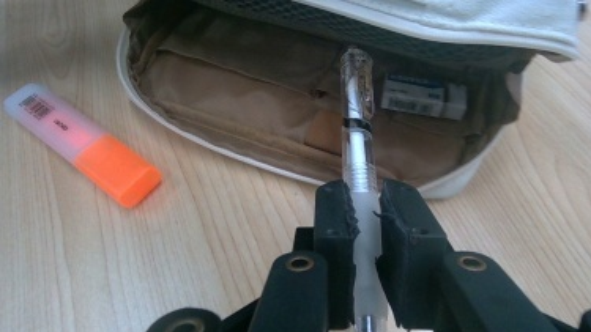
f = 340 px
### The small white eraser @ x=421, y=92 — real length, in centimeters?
Approx. 4.2 centimeters

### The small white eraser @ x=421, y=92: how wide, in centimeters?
Approx. 1.8 centimeters

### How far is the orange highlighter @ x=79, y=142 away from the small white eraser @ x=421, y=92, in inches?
Approx. 7.3 inches

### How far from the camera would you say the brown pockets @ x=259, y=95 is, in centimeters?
Approx. 20.6 centimeters

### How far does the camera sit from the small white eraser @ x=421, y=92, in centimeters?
Approx. 18.1 centimeters

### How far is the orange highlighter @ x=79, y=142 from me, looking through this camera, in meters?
Approx. 0.183 meters

